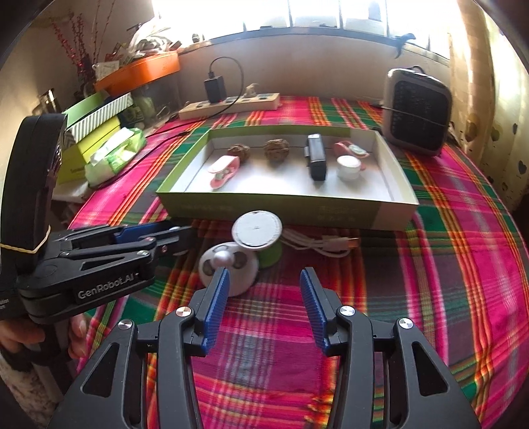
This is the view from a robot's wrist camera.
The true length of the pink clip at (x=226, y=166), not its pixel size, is 4.3 cm.
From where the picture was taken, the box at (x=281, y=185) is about 21.9 cm away.
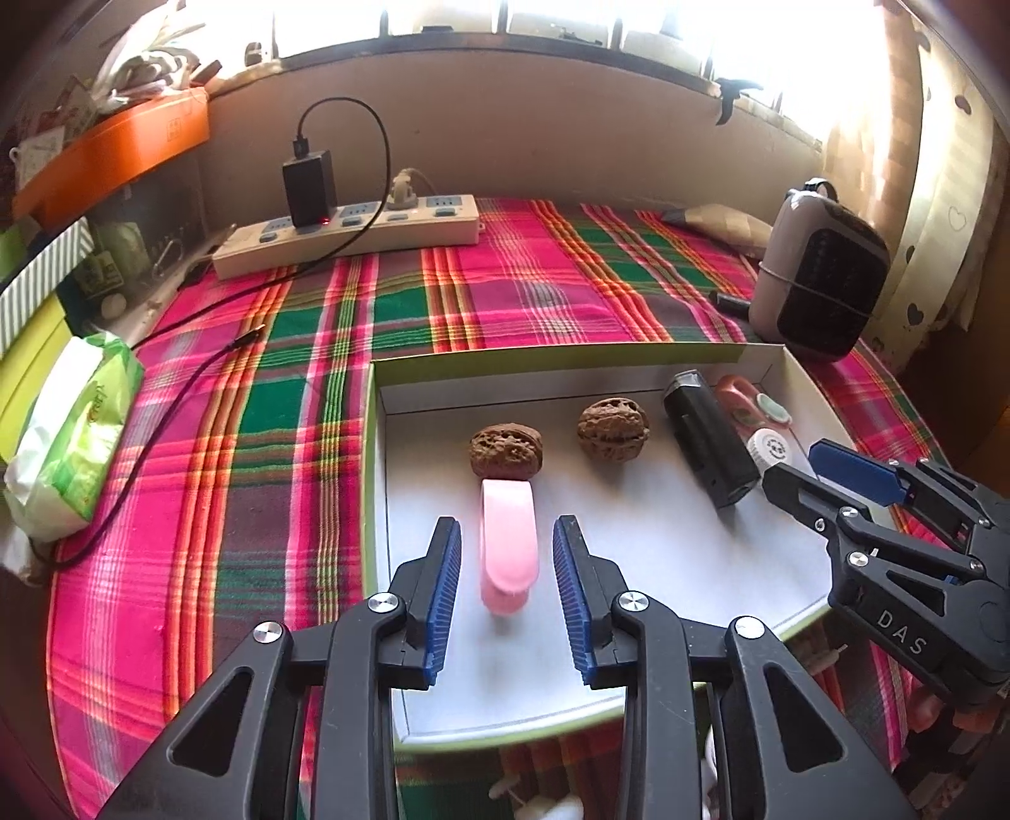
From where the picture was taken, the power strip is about 29.3 cm away.
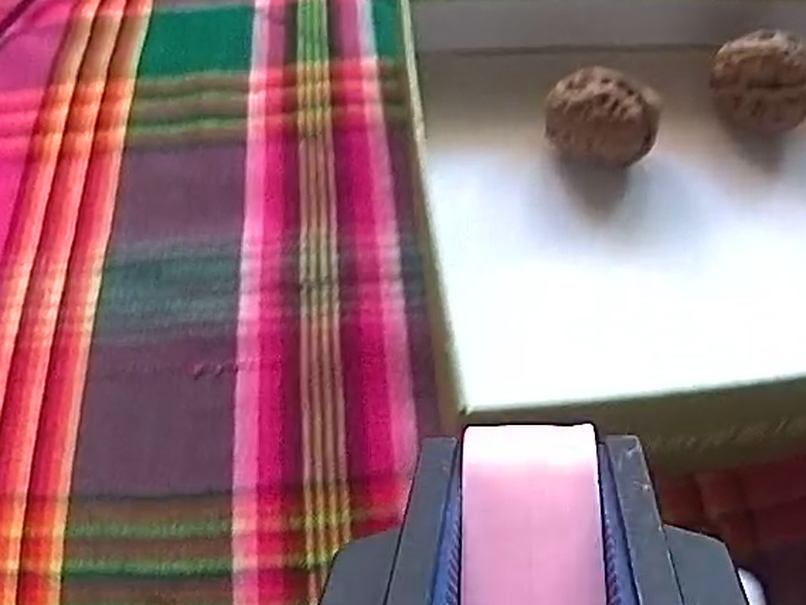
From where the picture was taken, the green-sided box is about 21.0 cm away.
